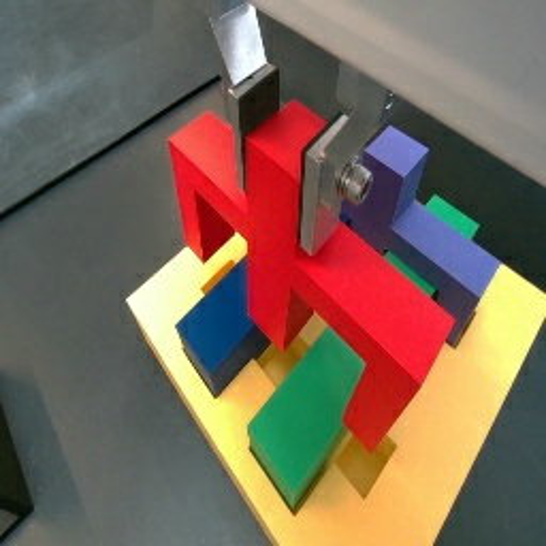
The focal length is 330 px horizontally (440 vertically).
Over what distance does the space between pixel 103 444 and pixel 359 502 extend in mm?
197

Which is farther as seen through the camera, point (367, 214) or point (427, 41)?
point (367, 214)

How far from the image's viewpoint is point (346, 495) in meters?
0.190

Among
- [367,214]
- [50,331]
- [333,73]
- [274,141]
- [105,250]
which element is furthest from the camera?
[333,73]

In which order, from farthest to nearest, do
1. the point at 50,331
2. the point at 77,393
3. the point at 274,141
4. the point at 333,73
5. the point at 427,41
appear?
the point at 333,73, the point at 50,331, the point at 77,393, the point at 274,141, the point at 427,41

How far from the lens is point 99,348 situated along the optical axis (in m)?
0.302

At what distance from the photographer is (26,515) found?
24.0cm

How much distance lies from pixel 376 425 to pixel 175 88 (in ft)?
1.450

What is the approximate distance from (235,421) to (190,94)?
39.8cm

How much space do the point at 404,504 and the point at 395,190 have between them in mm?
140

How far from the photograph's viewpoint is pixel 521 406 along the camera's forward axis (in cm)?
26.2

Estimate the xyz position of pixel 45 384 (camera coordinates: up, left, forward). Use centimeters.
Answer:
(-7.4, 19.3, 28.8)

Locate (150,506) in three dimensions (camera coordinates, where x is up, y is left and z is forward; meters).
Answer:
(-0.128, 0.085, 0.240)

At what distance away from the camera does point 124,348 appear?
0.301 meters

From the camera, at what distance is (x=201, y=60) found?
0.491 m

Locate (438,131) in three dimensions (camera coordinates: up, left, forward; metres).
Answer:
(0.107, -0.172, 0.331)

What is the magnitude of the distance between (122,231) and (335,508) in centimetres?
30.2

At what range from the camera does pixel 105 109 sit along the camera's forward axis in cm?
43.2

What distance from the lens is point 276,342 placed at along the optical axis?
0.199 meters

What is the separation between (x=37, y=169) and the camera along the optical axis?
39.7 centimetres

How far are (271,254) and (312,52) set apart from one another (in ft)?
1.047

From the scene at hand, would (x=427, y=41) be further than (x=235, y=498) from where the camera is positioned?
No

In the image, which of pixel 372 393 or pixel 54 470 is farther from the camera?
pixel 54 470
